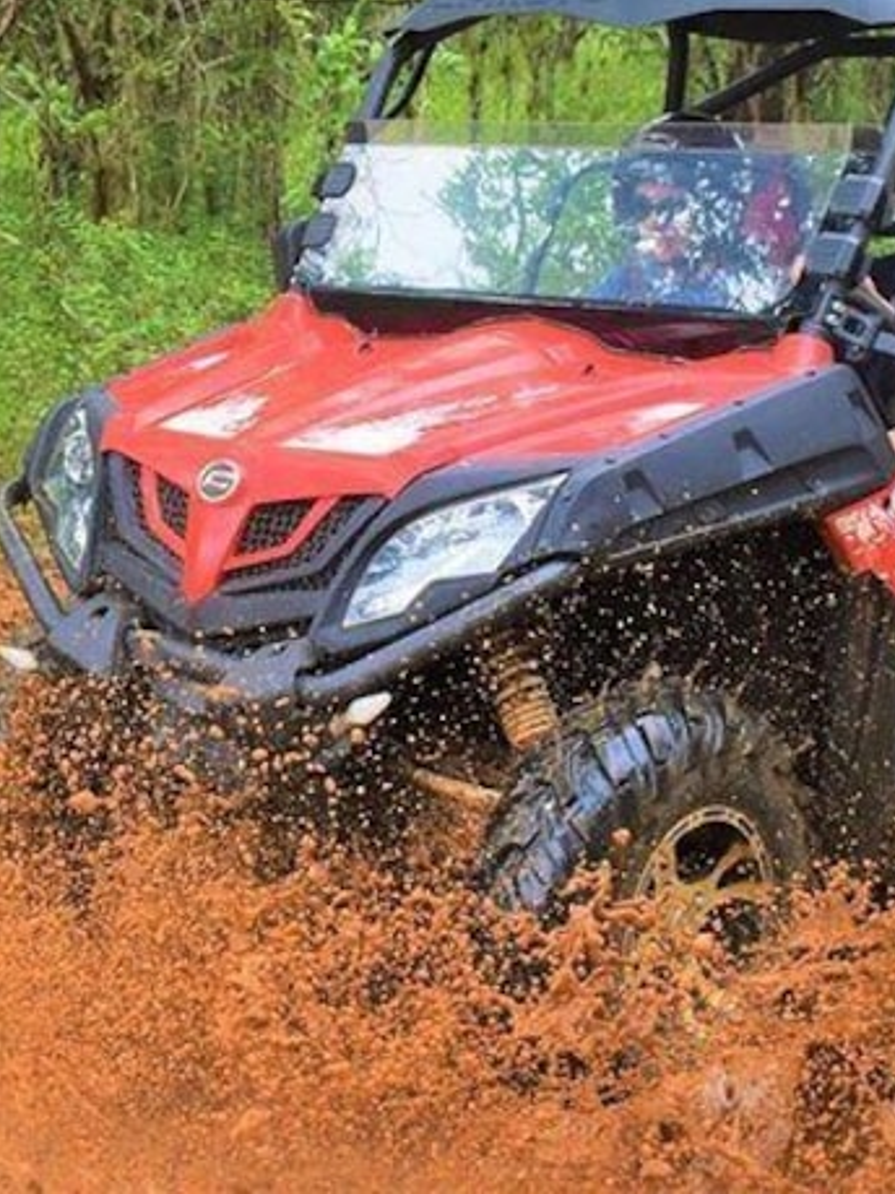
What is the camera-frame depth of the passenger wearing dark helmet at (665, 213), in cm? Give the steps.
Edges: (665, 120), (665, 304)
Real size parallel to the image plane ≈ 34.4 cm
Size in the image = 304 − 120 = 184 px
Focal length ≈ 2190 px
Distance = focal length × real size ÷ size in the image = 2190 × 34.4 ÷ 184 = 409.4 cm
